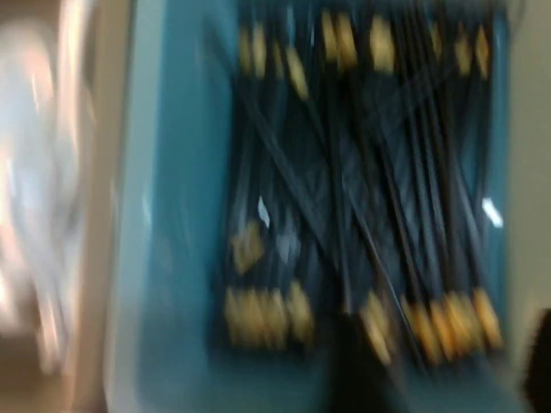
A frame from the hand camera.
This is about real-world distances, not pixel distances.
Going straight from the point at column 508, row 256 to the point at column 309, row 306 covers 114 mm.
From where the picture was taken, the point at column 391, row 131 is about 305 mm away.
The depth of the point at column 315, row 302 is 295 mm.
